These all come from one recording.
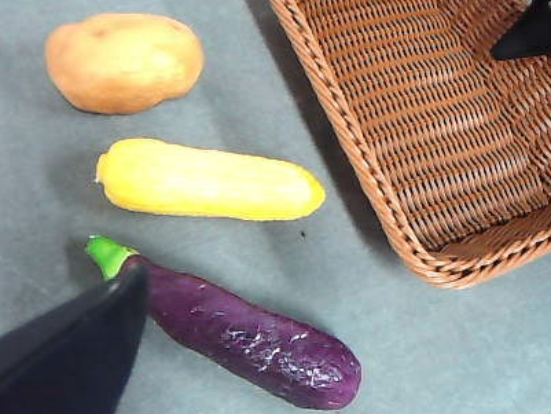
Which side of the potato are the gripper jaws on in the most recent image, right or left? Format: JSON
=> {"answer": "right"}
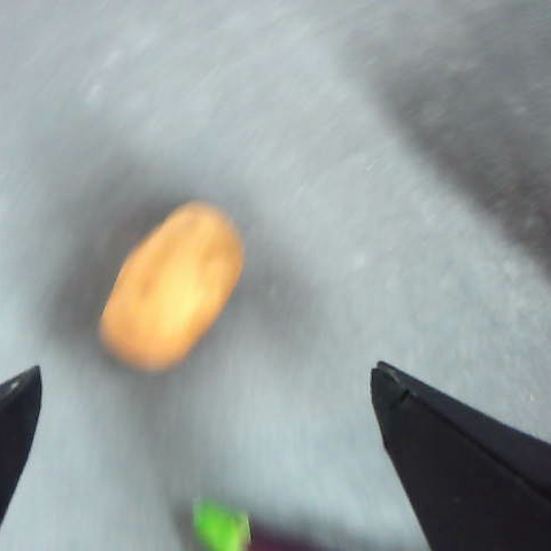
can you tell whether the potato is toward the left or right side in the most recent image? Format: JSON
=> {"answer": "left"}
